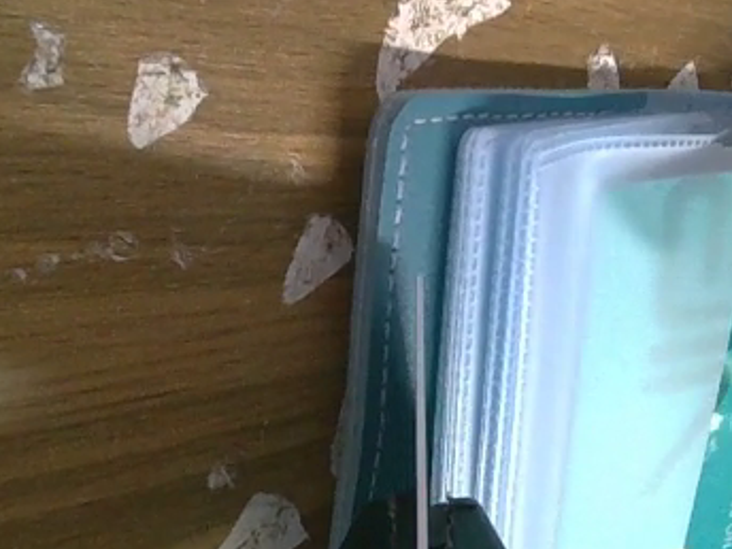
Measured from the camera, the farther of point x=367, y=326 and point x=599, y=405 is point x=599, y=405.
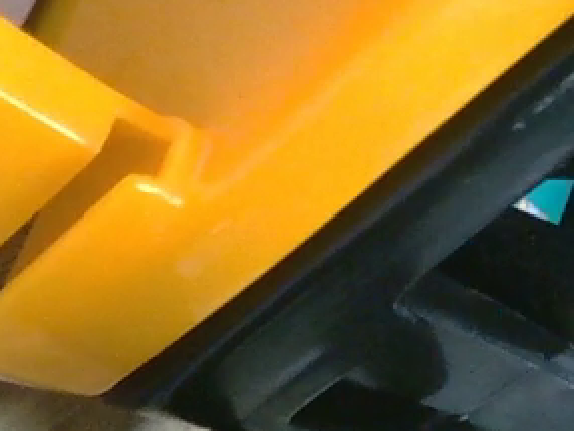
Measured from the camera, the farther of point x=382, y=387 and point x=225, y=95 is point x=382, y=387.
